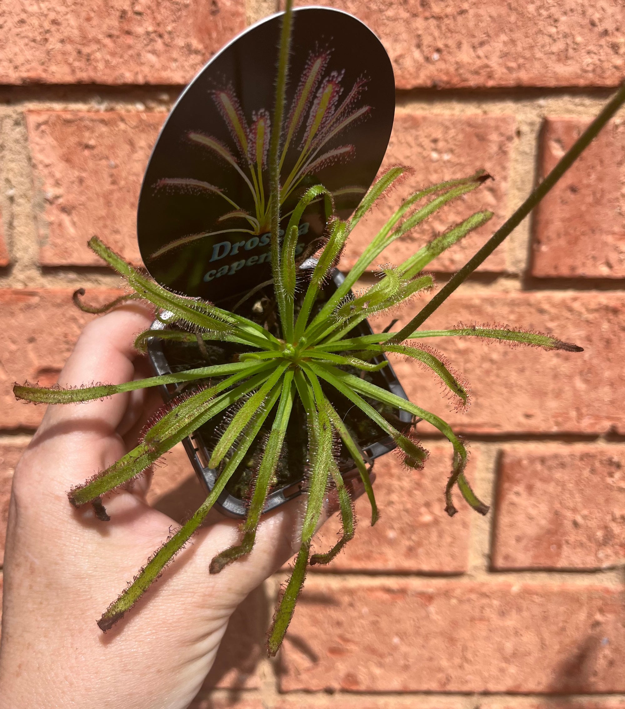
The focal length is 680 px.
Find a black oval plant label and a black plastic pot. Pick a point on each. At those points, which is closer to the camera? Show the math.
Black oval plant label: pixel (234, 150), depth ~ 17.9 cm
Black plastic pot: pixel (297, 478), depth ~ 21.6 cm
Comparison: 17.9 < 21.6
Closer: black oval plant label
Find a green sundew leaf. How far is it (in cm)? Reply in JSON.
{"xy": [306, 527], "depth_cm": 19.1}
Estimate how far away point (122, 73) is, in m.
0.257
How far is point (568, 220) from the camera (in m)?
0.273
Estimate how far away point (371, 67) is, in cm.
18.4
